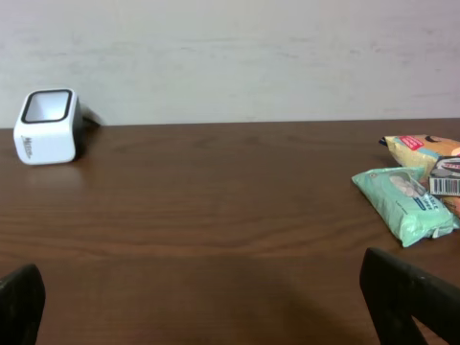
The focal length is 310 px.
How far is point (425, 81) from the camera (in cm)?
55.8
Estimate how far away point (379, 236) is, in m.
0.337
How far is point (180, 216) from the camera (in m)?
0.376
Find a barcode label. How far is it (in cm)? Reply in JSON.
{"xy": [444, 186], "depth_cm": 32.7}
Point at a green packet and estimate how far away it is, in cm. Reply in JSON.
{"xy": [417, 216], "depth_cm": 32.1}
